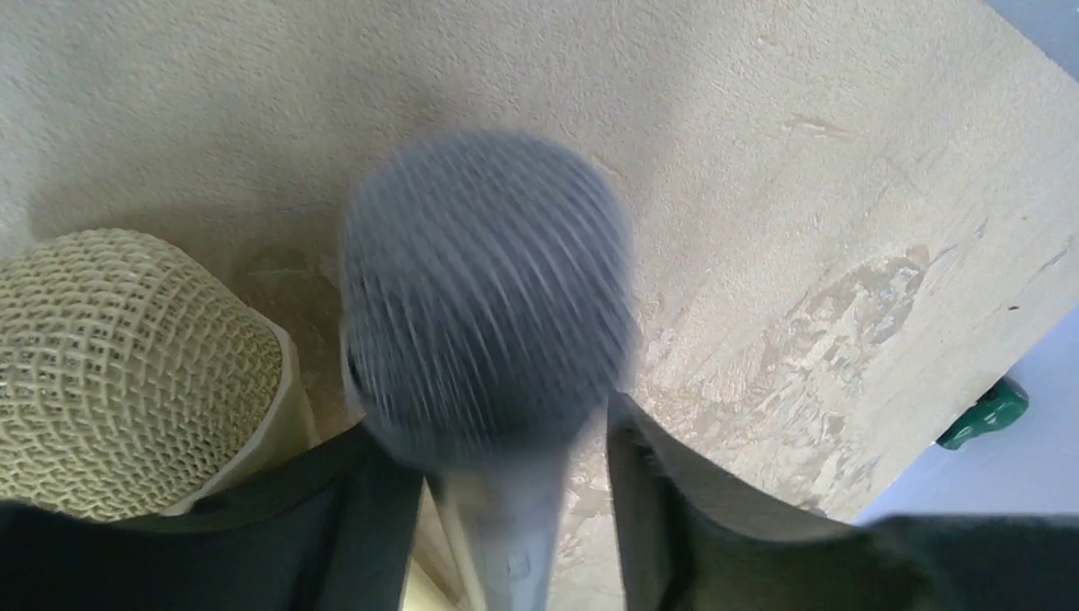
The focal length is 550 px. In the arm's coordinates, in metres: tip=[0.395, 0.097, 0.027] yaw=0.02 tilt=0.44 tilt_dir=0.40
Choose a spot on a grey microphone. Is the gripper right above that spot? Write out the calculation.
Grey microphone: pixel (490, 294)
Spot straight below the gripper: (518, 400)
Error right in the image ≈ -0.011 m
Error up in the image ≈ 0.050 m
Image right, in the arm's axes = (cos(yaw), sin(yaw)) = (cos(0.02), sin(0.02)) = (1.000, 0.020)
Image up, in the arm's axes = (-sin(yaw), cos(yaw)) = (-0.020, 1.000)
Move = error right × image right + error up × image up = -0.011 × (1.000, 0.020) + 0.050 × (-0.020, 1.000) = (-0.012, 0.050) m
Goal = tip + move = (0.395, 0.097) + (-0.012, 0.050) = (0.383, 0.147) m
Length of the move = √((-0.012)² + 0.050²) = 0.051 m
Lined up (within 0.02 m)? 0.051 ≥ 0.02, so no
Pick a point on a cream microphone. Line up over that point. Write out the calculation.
Cream microphone: pixel (127, 357)
Spot straight below the gripper: (518, 400)
Error right in the image ≈ -0.068 m
Error up in the image ≈ 0.054 m
Image right, in the arm's axes = (cos(yaw), sin(yaw)) = (cos(0.02), sin(0.02)) = (1.000, 0.020)
Image up, in the arm's axes = (-sin(yaw), cos(yaw)) = (-0.020, 1.000)
Move = error right × image right + error up × image up = -0.068 × (1.000, 0.020) + 0.054 × (-0.020, 1.000) = (-0.069, 0.053) m
Goal = tip + move = (0.395, 0.097) + (-0.069, 0.053) = (0.326, 0.150) m
Length of the move = √((-0.069)² + 0.053²) = 0.087 m
Lined up before moving (within 0.02 m)? 0.087 ≥ 0.02, so no
